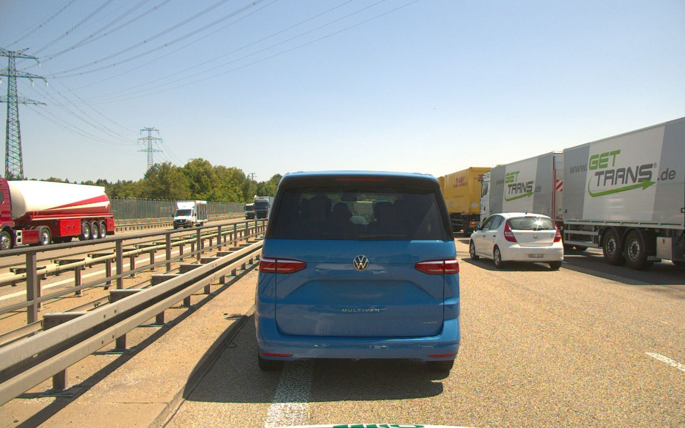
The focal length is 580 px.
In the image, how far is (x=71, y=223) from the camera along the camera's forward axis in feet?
108

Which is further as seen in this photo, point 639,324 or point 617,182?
point 617,182

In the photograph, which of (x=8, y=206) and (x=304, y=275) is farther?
(x=8, y=206)

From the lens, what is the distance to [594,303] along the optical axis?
9776 mm

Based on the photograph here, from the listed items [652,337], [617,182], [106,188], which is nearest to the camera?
[652,337]

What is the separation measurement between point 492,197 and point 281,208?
25391 millimetres

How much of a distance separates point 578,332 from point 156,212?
7616 centimetres

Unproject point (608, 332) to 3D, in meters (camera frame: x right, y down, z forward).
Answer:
(3.34, 1.49, 7.39)

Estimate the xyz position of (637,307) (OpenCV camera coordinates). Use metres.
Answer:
(4.69, 1.51, 9.36)

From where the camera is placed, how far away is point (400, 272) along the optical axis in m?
4.80

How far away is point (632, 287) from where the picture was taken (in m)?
11.9

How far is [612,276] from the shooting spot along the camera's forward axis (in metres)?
13.8

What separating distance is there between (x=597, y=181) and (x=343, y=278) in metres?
15.2

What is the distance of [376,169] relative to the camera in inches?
210

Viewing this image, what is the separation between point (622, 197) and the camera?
16318 mm

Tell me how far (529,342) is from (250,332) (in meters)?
3.41

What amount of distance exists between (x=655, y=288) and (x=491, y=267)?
4.71m

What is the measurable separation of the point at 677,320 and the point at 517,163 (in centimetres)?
1774

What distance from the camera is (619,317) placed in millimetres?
8576

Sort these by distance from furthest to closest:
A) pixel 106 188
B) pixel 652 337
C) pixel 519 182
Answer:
pixel 106 188
pixel 519 182
pixel 652 337

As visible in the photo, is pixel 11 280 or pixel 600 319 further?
pixel 600 319

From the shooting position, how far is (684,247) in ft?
46.2

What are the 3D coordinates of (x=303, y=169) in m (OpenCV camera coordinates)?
(-0.40, -0.35, 5.14)
